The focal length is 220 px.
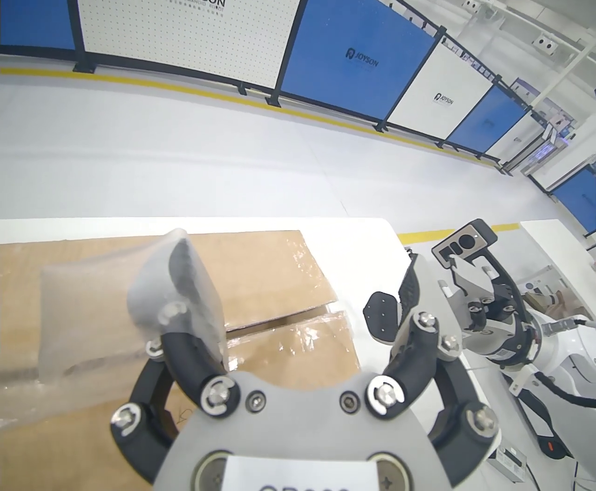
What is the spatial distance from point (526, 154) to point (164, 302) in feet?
22.028

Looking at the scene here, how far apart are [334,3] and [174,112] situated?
156.4 centimetres

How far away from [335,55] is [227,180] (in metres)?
1.714

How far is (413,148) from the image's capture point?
3136 mm

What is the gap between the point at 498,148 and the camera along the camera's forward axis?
13.651ft

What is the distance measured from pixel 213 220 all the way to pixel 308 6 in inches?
87.26

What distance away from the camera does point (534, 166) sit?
4.398 meters

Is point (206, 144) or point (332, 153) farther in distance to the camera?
point (332, 153)

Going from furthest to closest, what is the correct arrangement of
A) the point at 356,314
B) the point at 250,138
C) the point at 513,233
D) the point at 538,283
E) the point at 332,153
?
the point at 513,233 > the point at 332,153 > the point at 250,138 > the point at 538,283 > the point at 356,314

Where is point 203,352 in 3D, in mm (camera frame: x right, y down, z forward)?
(-34, 36, 73)

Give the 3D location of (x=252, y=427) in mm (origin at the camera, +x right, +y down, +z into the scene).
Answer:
(-12, 44, 52)

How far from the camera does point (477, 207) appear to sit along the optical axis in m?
2.864

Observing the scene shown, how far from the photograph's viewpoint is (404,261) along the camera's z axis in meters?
0.617

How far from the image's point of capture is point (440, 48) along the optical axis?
2284 millimetres

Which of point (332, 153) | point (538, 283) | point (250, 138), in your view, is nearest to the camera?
point (538, 283)

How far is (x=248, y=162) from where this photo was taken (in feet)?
5.224

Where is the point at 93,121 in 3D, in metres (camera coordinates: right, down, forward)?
(-1.243, -0.739, 1.225)

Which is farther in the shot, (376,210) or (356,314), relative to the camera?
(376,210)

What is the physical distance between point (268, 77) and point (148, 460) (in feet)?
8.212

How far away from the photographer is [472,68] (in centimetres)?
259.0

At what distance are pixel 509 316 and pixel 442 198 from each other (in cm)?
282.9

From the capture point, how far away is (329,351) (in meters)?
0.212

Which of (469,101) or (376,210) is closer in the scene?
(376,210)
